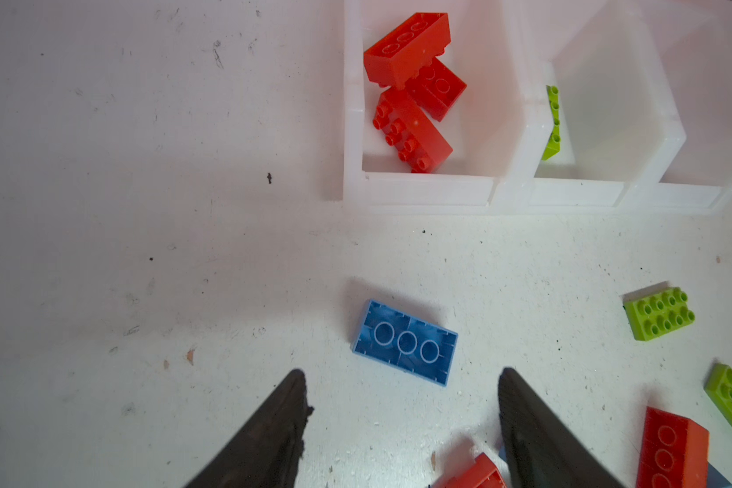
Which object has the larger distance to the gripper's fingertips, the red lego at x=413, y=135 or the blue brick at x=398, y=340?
the red lego
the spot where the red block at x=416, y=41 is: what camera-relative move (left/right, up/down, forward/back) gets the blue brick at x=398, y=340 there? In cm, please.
1.2 centimeters right / 18.6 centimeters up / 1.5 centimeters forward
